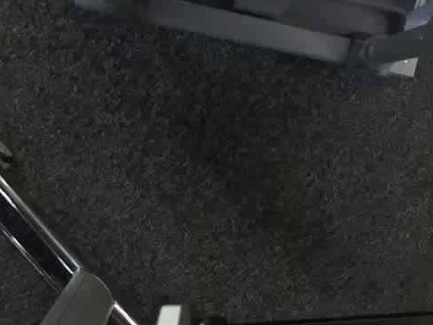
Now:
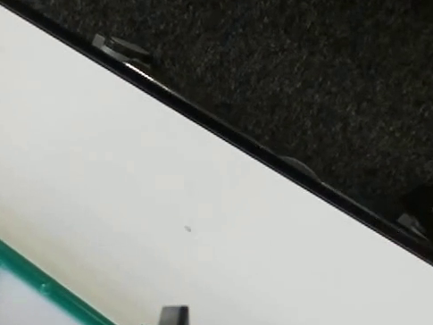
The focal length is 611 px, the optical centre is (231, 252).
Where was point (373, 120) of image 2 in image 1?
[175, 260]
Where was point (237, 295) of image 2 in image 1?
out of view
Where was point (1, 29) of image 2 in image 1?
out of view
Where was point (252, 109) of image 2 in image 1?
[84, 222]
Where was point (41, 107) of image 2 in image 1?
out of view
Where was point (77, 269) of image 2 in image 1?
out of view
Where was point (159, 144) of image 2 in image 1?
out of view
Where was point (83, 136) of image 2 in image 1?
out of view
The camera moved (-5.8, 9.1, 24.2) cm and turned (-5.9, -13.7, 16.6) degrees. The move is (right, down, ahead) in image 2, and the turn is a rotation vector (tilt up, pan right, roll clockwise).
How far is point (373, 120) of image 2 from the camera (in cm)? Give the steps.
Match in image 1: (175, 260)
Lens distortion: small
Corrected for the turn = (175, 260) rotated by (5.9, 13.7, -16.6) degrees = (316, 192)
Disparity in y = 192 − 120 = 72 px
Pixels from centre = 192 − 252 = -60 px
Depth = (focal length × move down − pixels from centre × move ahead) ÷ disparity = (611 × 9.1 − (-60) × 24.2) ÷ 72 = (5560.1 − (-1452)) ÷ 72 = 7012.1 ÷ 72 = 97.4 cm
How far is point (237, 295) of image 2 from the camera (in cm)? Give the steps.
Match in image 1: out of view, so can't triangulate
Depth by eye ≈ 27.7 cm
